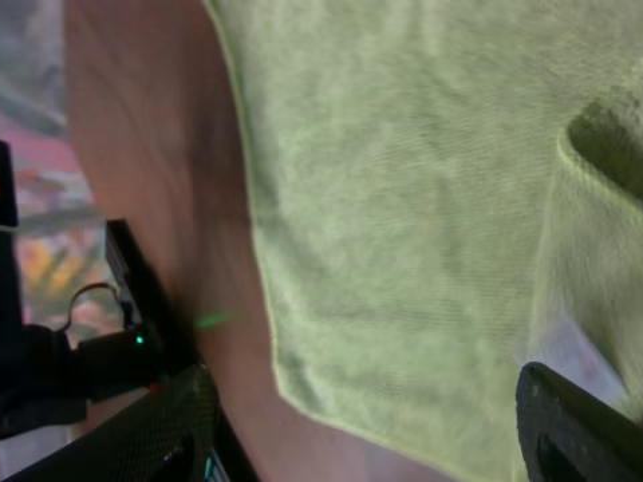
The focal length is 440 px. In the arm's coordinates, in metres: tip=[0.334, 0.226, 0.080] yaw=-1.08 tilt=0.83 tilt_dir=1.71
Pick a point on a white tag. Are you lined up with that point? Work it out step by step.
White tag: pixel (568, 354)
Going straight down, the gripper lands at: (536, 308)
Error right in the image ≈ 0.013 m
Error up in the image ≈ -0.012 m
Image right, in the arm's axes = (cos(yaw), sin(yaw)) = (cos(-1.08), sin(-1.08)) = (0.471, -0.882)
Image up, in the arm's axes = (-sin(yaw), cos(yaw)) = (0.882, 0.471)
Move = error right × image right + error up × image up = 0.013 × (0.471, -0.882) + (-0.012) × (0.882, 0.471) = (-0.004, -0.017) m
Goal = tip + move = (0.334, 0.226) + (-0.004, -0.017) = (0.330, 0.209) m
Length of the move = √((-0.004)² + (-0.017)²) = 0.017 m
Lined up (within 0.02 m)? 0.017 < 0.02, so yes
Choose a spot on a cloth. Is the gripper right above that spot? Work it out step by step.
Cloth: pixel (517, 153)
Going straight down, the gripper lands at: (536, 308)
Error right in the image ≈ -0.013 m
Error up in the image ≈ 0.054 m
Image right, in the arm's axes = (cos(yaw), sin(yaw)) = (cos(-1.08), sin(-1.08)) = (0.471, -0.882)
Image up, in the arm's axes = (-sin(yaw), cos(yaw)) = (0.882, 0.471)
Move = error right × image right + error up × image up = -0.013 × (0.471, -0.882) + 0.054 × (0.882, 0.471) = (0.042, 0.037) m
Goal = tip + move = (0.334, 0.226) + (0.042, 0.037) = (0.376, 0.263) m
Length of the move = √(0.042² + 0.037²) = 0.056 m
Lined up (within 0.02 m)? 0.056 ≥ 0.02, so no
